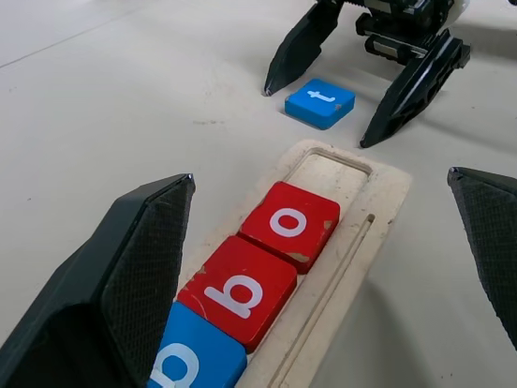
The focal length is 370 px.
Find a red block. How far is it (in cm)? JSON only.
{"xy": [241, 289], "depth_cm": 12.4}
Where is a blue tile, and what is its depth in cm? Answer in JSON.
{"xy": [320, 102], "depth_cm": 20.9}
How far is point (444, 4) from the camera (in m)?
0.21
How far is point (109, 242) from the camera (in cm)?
6.6
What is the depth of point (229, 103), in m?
0.22
